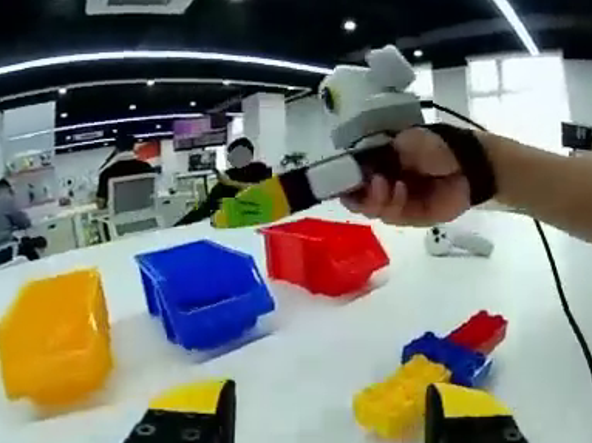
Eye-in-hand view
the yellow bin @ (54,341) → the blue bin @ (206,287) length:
0.233 m
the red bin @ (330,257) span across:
0.183 m
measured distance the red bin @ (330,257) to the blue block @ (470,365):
0.248 m
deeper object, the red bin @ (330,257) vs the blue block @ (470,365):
the red bin
